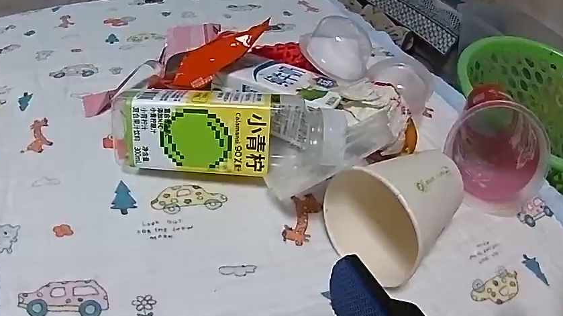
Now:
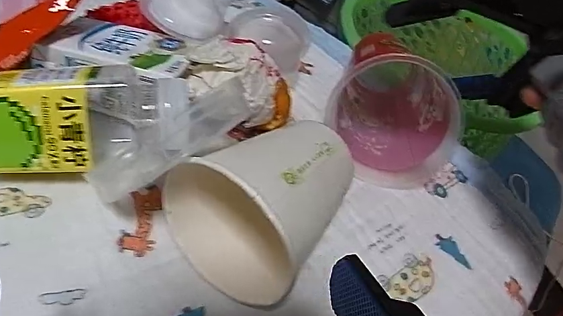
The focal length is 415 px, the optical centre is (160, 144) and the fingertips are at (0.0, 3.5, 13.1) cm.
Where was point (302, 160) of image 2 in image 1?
[429, 175]
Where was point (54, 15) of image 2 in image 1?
[233, 49]
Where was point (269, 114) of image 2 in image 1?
[400, 145]
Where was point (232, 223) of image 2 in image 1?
[370, 226]
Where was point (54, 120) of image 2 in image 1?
[243, 132]
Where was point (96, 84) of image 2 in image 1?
[277, 108]
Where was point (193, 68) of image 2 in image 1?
[344, 104]
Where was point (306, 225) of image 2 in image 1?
[430, 229]
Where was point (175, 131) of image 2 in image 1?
[335, 151]
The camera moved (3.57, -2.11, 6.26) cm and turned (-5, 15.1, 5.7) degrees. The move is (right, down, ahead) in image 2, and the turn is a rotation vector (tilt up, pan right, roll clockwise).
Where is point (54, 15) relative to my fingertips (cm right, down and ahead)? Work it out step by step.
Match in image 1: (233, 49)
Lens distortion: too large to triangulate
Depth ≈ 26.0 cm
Right of the camera ≈ -7.1 cm
Down from the camera ≈ -8.6 cm
From the fingertips = (right, down, depth) - fingertips = (-7.1, -8.6, 26.0) - (0.0, 3.5, 13.1) = (-7.1, -12.1, 12.9) cm
Between the fingers? no
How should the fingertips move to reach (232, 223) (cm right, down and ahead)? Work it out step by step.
Match in image 1: (370, 226)
Lens distortion: too large to triangulate
Depth ≈ 20.9 cm
Right of the camera = (x - centre x) · depth / focal length = (232 - 160) · 20.9 / 415 = 3.6 cm
Down from the camera = (y - centre y) · depth / focal length = (223 - 144) · 20.9 / 415 = 4.0 cm
From the fingertips = (right, down, depth) - fingertips = (3.6, 4.0, 20.9) - (0.0, 3.5, 13.1) = (3.6, 0.5, 7.8) cm
Between the fingers? no
